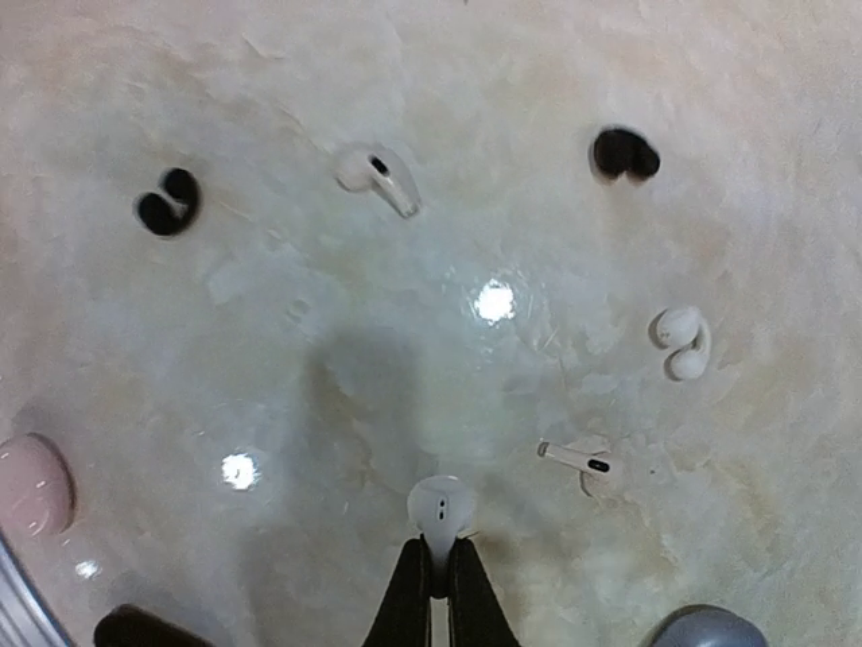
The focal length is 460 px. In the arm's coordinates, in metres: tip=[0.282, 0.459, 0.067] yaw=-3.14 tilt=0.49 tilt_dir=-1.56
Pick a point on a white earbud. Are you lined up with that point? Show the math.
White earbud: at (441, 506)
Going straight down, the gripper lands at: (438, 558)
Gap right in the picture ≈ 0.001 m
Gap up in the picture ≈ 0.014 m
Picture right, in the arm's axes = (cos(yaw), sin(yaw)) = (cos(-3.14), sin(-3.14)) = (-1.000, -0.002)
Picture up, in the arm's axes = (-sin(yaw), cos(yaw)) = (0.002, -1.000)
Move = gap right * picture right + gap up * picture up = 0.001 * (-1.000, -0.002) + 0.014 * (0.002, -1.000) = (-0.001, -0.014) m
New position = tip + move = (0.282, 0.459) + (-0.001, -0.014) = (0.281, 0.445) m
Distance to move = sqrt((-0.001)^2 + (-0.014)^2) = 0.014 m
Lined up (within 0.02 m)? 0.014 < 0.02, so yes
